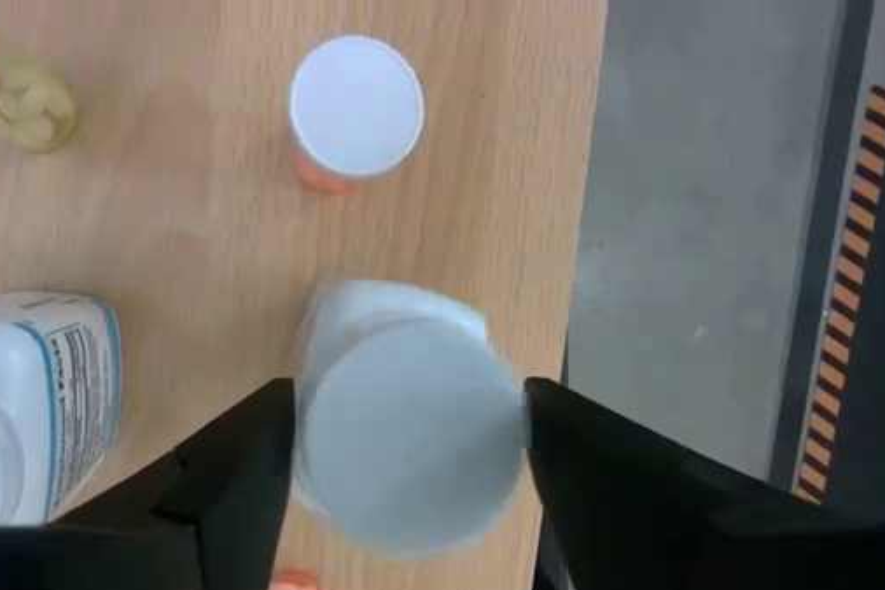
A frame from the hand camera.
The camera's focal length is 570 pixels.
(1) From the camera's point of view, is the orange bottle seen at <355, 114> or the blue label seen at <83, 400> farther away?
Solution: Probably the blue label.
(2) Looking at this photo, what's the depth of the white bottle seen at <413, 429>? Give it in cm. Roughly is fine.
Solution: It's roughly 9 cm from the lens.
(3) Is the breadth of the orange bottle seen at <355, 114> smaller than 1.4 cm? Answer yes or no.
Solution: No.
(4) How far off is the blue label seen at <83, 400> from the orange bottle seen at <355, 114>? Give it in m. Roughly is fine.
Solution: Around 0.09 m.
